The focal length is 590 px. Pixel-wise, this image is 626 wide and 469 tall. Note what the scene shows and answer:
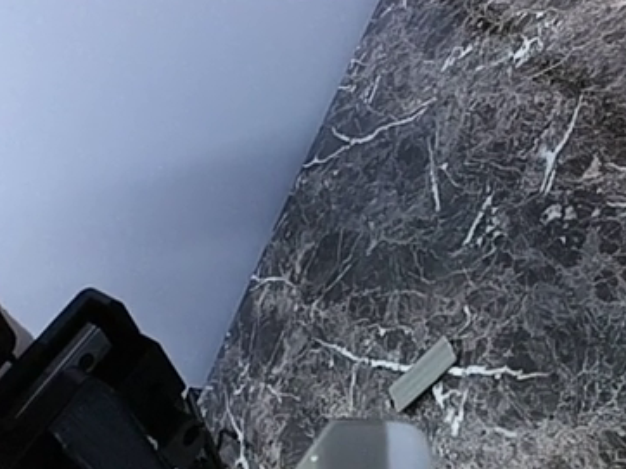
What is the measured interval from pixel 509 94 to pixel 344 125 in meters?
0.311

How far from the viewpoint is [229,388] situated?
0.687 metres

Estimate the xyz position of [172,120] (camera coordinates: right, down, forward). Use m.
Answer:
(-0.188, -0.151, 0.763)

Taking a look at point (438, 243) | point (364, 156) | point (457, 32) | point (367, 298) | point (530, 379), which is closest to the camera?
point (530, 379)

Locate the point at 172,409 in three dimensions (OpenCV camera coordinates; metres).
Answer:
(-0.046, 0.057, 0.185)

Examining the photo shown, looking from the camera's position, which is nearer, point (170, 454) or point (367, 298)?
point (170, 454)

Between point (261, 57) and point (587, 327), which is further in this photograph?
point (261, 57)

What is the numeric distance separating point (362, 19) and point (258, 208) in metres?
0.319

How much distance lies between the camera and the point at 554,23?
40.1 centimetres

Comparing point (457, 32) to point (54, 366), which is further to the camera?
point (457, 32)

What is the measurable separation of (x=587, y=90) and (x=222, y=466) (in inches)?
20.38

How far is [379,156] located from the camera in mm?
582

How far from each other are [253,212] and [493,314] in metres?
0.510

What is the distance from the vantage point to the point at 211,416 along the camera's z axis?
0.702m

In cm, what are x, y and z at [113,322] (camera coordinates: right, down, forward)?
(-5.9, 2.6, 16.7)

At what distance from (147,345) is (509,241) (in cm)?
25.4

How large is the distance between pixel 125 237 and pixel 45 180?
0.429 feet

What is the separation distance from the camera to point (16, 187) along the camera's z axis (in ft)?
2.313

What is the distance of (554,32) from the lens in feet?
1.299

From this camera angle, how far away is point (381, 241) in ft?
1.668

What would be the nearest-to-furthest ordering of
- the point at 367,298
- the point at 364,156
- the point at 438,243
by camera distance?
the point at 438,243 < the point at 367,298 < the point at 364,156

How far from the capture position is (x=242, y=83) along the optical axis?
790 millimetres

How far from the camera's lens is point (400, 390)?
0.377m
